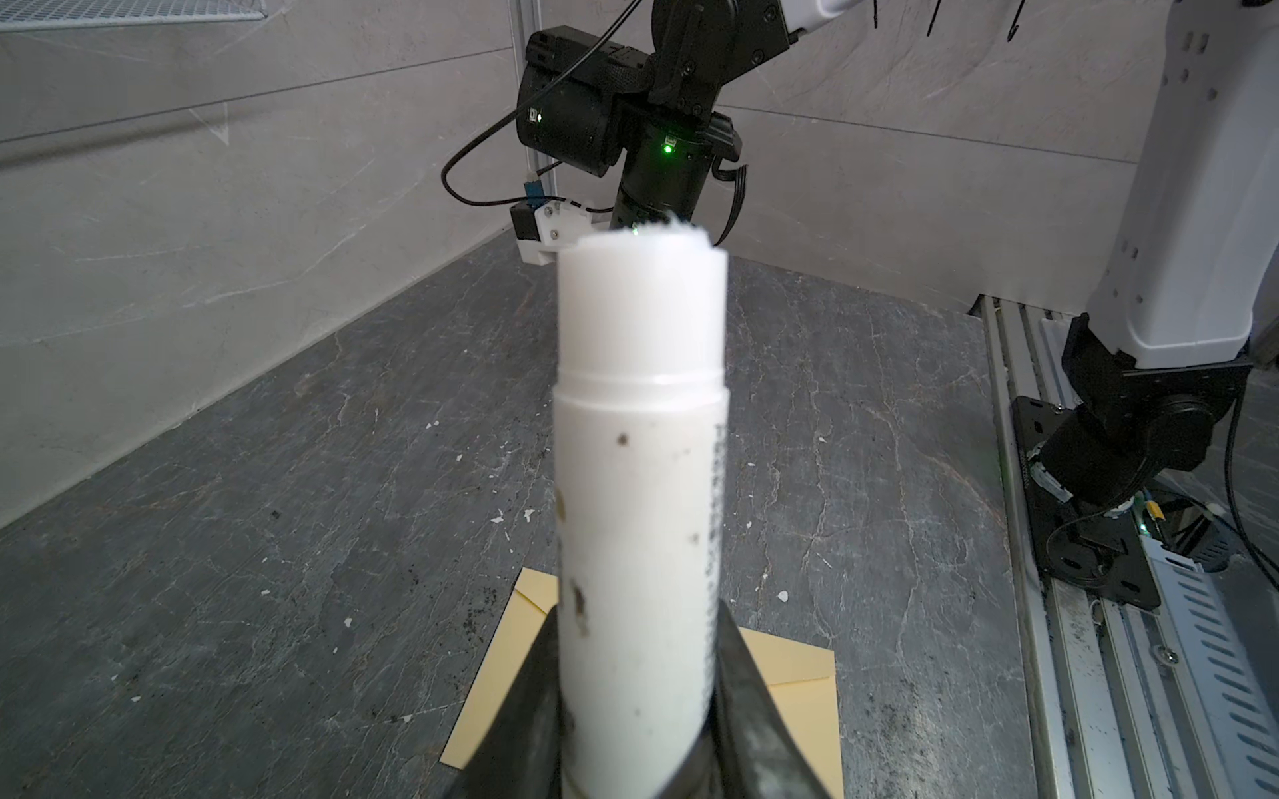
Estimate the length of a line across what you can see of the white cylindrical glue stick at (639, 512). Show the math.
Physical span ≈ 2.2 cm
Edge pixels: (556, 511), (721, 513)
Span in pixels = √((721 - 556)² + (513 - 511)²) = 165 px
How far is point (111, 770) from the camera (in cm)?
24.6
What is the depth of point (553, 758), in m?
0.07
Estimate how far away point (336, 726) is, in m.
0.26
